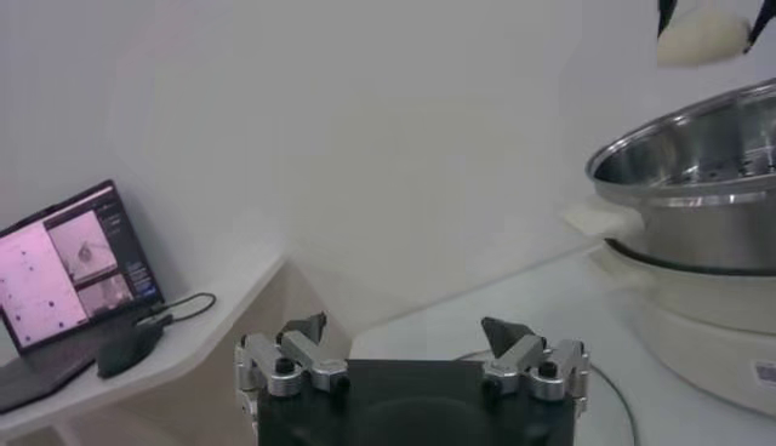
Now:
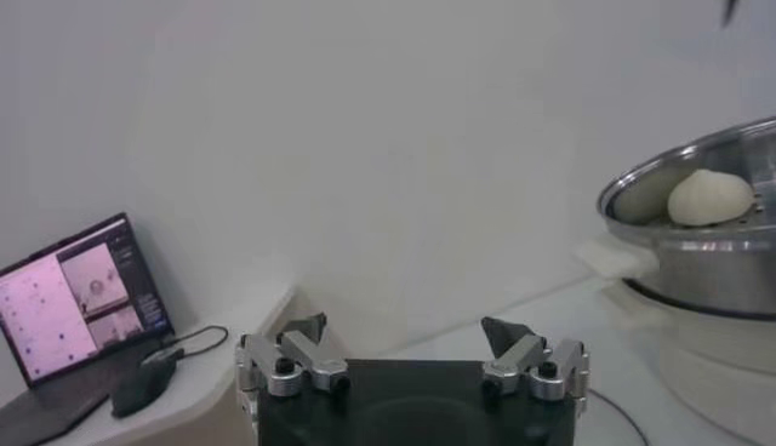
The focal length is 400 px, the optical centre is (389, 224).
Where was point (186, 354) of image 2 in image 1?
[173, 320]
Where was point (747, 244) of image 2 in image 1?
[733, 197]
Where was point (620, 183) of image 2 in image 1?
[611, 149]
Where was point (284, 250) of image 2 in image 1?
[273, 219]
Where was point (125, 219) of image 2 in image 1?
[112, 187]
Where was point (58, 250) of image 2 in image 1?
[45, 217]
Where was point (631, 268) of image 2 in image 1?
[614, 227]
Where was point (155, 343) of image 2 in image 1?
[144, 310]
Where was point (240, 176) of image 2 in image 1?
[229, 143]
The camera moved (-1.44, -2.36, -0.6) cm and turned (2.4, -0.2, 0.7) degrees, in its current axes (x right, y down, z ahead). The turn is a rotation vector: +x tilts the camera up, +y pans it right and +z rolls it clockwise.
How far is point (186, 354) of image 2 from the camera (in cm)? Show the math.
In image 1: (173, 320)
Lens distortion: small
With the camera's turn undone = (173, 320) rotated by (-2.4, 0.2, -0.7) degrees = (174, 340)
Shift in y = 340 - 354 = -14 px
Pixels from centre = 340 - 224 = 116 px
Depth = (focal length × move down - pixels from centre × move ahead) / shift = (400 × (-2.36) - 116 × (-0.6)) / (-14) = (-944 - (-69.6)) / (-14) = -874.4 / (-14) = 62.5 cm
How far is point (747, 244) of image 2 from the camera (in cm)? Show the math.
In image 1: (733, 197)
Lens distortion: small
With the camera's turn undone = (733, 197) rotated by (-2.4, 0.2, -0.7) degrees = (734, 210)
Shift in y = 210 - 244 = -34 px
Pixels from centre = 210 - 224 = -14 px
Depth = (focal length × move down - pixels from centre × move ahead) / shift = (400 × (-2.36) - (-14) × (-0.6)) / (-34) = (-944 - 8.4) / (-34) = -952.4 / (-34) = 28.0 cm
